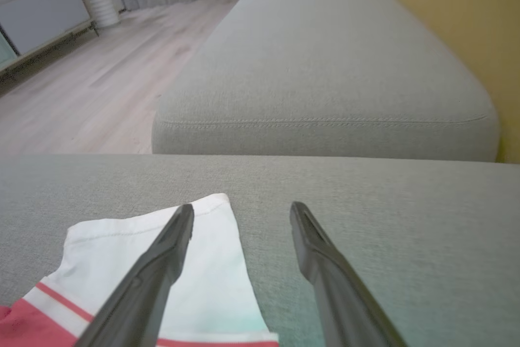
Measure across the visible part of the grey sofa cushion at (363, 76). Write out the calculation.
True span ≈ 49.5 cm
Edge pixels: (181, 72), (475, 79)
Apparent span = √((475 - 181)² + (79 - 72)²) = 294 px
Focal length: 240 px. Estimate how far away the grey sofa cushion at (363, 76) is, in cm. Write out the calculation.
Depth = focal length · true span / apparent span = 240 · 49.5 / 294 = 40.4 cm
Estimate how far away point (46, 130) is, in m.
1.168
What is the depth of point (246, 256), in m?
0.162
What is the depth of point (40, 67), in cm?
193.0
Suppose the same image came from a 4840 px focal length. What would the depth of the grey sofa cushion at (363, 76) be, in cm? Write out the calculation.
Depth = focal length · true span / apparent span = 4840 · 49.5 / 294 = 814.9 cm
